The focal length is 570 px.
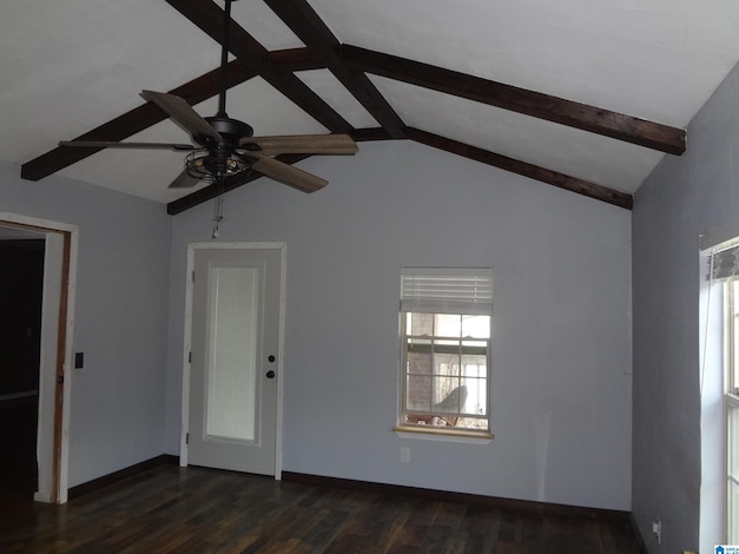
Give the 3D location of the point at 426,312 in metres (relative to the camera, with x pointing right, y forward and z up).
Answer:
(0.46, 4.67, -0.29)

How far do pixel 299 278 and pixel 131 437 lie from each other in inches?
79.5

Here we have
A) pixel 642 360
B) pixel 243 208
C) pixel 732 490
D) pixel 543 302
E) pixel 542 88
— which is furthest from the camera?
pixel 243 208

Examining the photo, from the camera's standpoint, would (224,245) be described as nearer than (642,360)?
No

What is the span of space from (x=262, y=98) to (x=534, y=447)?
3244mm

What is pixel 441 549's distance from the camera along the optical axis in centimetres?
367

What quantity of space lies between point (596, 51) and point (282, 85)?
2.01 metres

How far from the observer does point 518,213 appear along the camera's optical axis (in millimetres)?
4520

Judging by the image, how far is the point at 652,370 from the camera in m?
3.39

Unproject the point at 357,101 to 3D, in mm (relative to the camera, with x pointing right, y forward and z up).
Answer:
(-84, 4096, 1251)

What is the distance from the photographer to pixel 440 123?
4.09 m

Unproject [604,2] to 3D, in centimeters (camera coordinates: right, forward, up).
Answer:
(75, 182, 87)

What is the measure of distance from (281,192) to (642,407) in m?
3.36

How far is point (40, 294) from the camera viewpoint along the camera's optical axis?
337 inches

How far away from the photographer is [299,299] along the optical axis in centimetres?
504

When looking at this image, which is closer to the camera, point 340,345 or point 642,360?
point 642,360

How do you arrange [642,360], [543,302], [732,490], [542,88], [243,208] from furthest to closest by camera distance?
[243,208], [543,302], [642,360], [542,88], [732,490]

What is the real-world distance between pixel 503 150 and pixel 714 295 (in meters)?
2.20

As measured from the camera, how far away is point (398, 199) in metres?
4.82

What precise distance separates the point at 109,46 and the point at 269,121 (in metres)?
1.43

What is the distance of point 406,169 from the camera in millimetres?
4809

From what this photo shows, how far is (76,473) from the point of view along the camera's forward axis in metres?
4.48

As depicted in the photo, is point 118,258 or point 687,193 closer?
point 687,193
